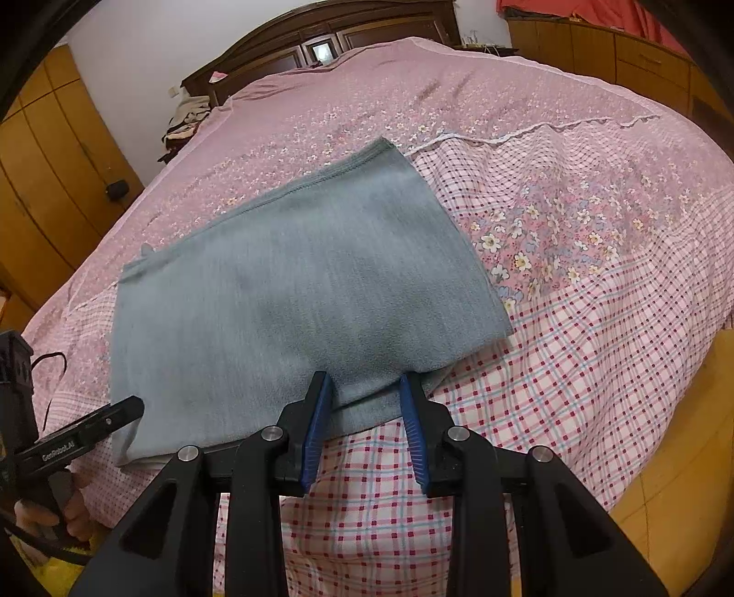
At what distance from the camera does point [363, 110] appear?
A. 58.1 cm
B. 33.2 cm
B
Figure out the depth difference between point [210, 343] and the closer point [380, 368]
A. 1.7 cm
B. 3.5 cm
C. 7.1 cm
B
In this image, which is closer: point [202, 232] or point [424, 278]?
A. point [202, 232]
B. point [424, 278]
B
Quick sanity check: point [331, 421] more than 23 cm out from the camera?
A. No
B. Yes
A
How far from point [424, 278] is point [331, 421]?
A. 7.1 cm
B. 4.5 cm
A
How far into the scene is point [528, 443], counting from the camera?
A. 39.2 cm
B. 8.2 cm
C. 17.9 cm
B
how far away is point [528, 443] from point [380, 368]
A. 26.0 cm
B. 3.3 cm
C. 13.0 cm
D. 6.5 cm
D
How far is it from point [202, 232] over to point [363, 110]?
A. 28.2 cm
B. 44.9 cm
C. 113.7 cm
D. 71.5 cm
A
